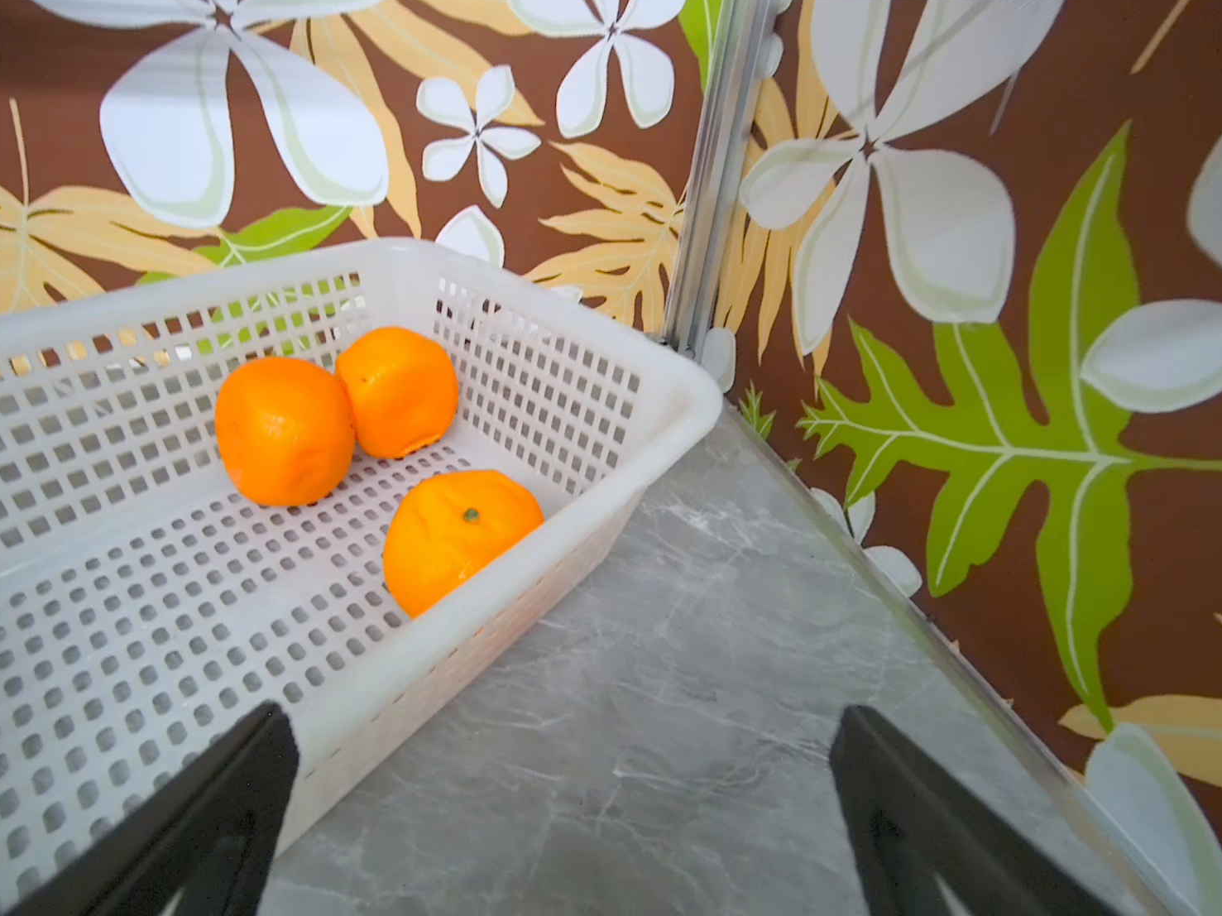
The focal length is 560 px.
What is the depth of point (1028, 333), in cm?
27.5
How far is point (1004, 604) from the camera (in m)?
0.303
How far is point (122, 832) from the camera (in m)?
0.065
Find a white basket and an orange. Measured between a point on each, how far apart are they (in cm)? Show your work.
White basket: pixel (43, 603), depth ≈ 25.2 cm
Orange: pixel (467, 514), depth ≈ 24.7 cm
Difference in the image plane ≈ 19.7 cm
Depth difference = 25.2 − 24.7 = 0.5 cm
Distance = √(difference in the image plane² + depth difference²) = √(19.7² + 0.5²) = 19.7 cm
